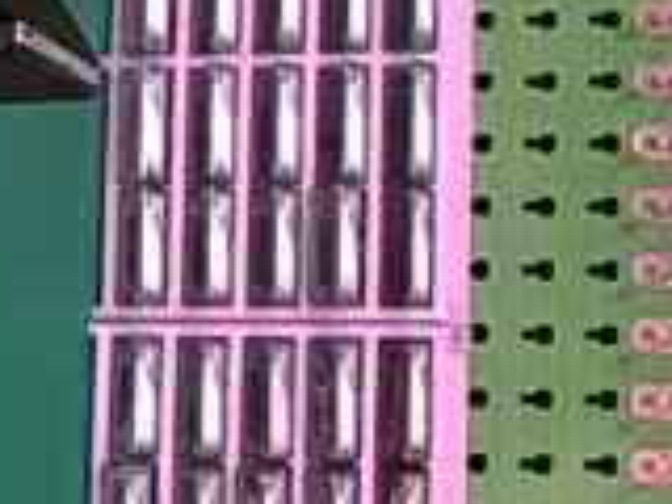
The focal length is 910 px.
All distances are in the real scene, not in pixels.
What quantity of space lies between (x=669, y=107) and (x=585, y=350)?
0.200m

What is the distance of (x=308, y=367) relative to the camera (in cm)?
55.8

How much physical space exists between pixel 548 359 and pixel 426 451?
0.181 metres

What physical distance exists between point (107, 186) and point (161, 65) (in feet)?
0.275

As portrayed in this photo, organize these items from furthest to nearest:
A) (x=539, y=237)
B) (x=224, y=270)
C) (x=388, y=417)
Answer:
(x=539, y=237)
(x=224, y=270)
(x=388, y=417)

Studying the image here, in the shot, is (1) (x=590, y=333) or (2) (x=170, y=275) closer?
(2) (x=170, y=275)

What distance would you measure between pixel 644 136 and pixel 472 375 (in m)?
0.228

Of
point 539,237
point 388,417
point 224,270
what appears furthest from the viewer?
point 539,237

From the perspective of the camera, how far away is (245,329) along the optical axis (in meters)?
0.570

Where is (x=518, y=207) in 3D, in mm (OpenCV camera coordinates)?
(142, -34, 698)

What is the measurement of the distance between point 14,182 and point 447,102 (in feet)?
0.850

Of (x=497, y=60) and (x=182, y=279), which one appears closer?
(x=182, y=279)

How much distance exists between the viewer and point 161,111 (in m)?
0.606

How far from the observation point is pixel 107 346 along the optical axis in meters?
0.591

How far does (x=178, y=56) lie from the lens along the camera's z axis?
2.016ft

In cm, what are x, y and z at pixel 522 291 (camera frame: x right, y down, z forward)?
(14.4, 3.0, 68.7)

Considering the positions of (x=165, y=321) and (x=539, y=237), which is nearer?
(x=165, y=321)

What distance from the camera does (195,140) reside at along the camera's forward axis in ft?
1.987

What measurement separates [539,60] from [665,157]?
0.409 ft

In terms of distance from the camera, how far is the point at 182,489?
1.858ft

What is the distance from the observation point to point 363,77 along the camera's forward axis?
1.918ft

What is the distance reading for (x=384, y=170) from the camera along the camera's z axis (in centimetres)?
57.7

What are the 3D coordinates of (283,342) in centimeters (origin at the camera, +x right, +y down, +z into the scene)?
(-3.0, 5.6, 56.5)
